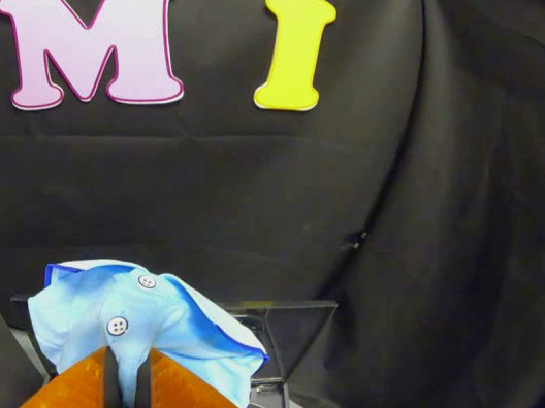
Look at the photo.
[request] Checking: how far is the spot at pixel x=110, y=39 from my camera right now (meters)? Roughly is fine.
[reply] 0.53 meters
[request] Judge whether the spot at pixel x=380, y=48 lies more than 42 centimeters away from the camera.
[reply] yes
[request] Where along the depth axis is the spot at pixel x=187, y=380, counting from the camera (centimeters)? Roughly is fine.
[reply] 11 centimeters
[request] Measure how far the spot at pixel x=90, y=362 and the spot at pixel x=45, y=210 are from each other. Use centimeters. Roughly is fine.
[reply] 73 centimeters
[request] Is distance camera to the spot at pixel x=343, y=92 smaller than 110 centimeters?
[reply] yes
